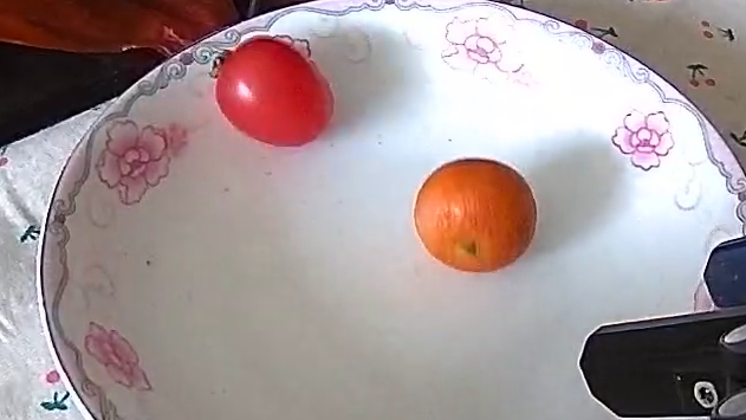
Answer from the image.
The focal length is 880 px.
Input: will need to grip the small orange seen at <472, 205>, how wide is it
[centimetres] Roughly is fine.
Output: About 3 centimetres
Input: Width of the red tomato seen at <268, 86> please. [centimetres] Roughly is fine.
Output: About 4 centimetres
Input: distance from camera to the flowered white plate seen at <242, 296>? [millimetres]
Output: About 232 millimetres
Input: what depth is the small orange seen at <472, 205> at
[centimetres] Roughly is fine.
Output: About 22 centimetres
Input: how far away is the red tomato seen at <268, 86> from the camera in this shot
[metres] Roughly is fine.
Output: About 0.25 metres
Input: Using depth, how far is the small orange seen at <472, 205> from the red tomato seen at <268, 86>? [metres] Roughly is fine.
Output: About 0.07 metres
